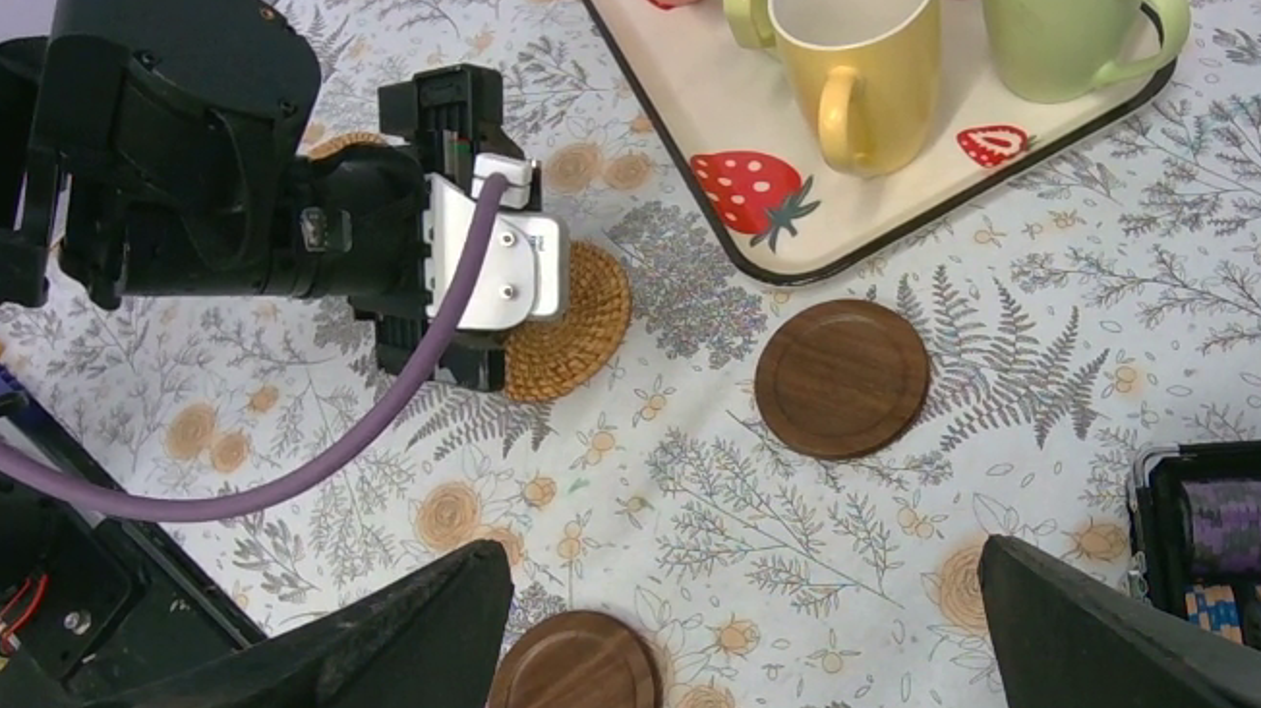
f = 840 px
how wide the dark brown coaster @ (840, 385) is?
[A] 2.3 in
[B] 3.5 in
B
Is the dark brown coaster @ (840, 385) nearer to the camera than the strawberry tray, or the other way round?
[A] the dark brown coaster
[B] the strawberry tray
A
